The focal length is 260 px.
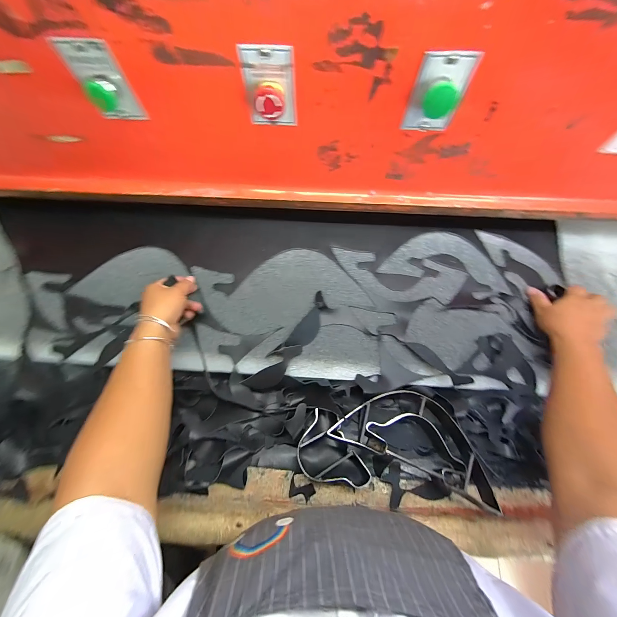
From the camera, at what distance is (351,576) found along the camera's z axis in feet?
0.651

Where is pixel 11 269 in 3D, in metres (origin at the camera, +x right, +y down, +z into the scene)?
(-0.578, -0.075, 0.512)

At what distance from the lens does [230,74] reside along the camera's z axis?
32.5cm

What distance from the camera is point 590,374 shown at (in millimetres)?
363

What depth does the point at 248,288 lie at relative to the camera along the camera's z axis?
51.1cm

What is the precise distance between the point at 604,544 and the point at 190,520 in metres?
0.457

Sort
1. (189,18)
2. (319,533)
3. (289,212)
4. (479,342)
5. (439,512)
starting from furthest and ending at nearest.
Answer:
(289,212), (479,342), (439,512), (189,18), (319,533)

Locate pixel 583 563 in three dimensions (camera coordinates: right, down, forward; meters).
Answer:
(0.240, 0.223, 0.229)

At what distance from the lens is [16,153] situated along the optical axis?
512mm

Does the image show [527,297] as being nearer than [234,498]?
No

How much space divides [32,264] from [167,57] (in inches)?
19.12

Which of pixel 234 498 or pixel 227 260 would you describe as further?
pixel 227 260

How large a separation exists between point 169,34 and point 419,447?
650 mm

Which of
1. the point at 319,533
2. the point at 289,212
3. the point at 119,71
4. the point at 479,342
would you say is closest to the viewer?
the point at 319,533

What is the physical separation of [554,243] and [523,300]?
162 mm

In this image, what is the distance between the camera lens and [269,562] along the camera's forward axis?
21.8cm

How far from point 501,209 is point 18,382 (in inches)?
36.00

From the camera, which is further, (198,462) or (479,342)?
(479,342)

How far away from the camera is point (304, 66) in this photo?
31.4cm

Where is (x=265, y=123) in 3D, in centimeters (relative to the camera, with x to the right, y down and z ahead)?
(-6.2, -26.5, 37.6)

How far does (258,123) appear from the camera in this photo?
1.242 ft

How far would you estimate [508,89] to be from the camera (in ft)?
1.061

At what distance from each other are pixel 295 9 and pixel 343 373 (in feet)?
1.529
